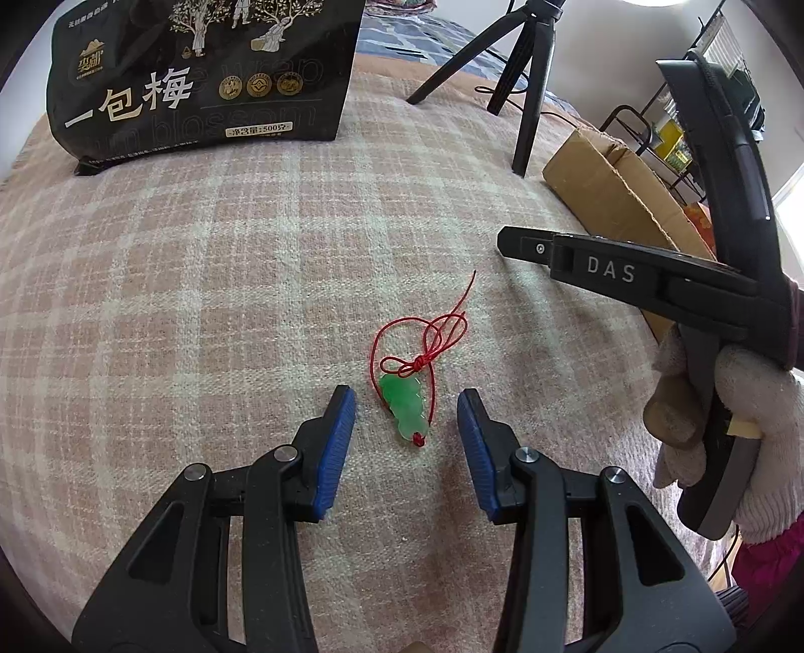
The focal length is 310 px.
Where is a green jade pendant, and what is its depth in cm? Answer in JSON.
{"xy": [400, 393], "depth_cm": 12.5}
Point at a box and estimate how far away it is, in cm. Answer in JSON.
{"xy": [618, 198], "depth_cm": 18.3}
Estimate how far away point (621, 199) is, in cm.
18.1
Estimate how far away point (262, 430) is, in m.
0.10
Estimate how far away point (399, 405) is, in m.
0.12
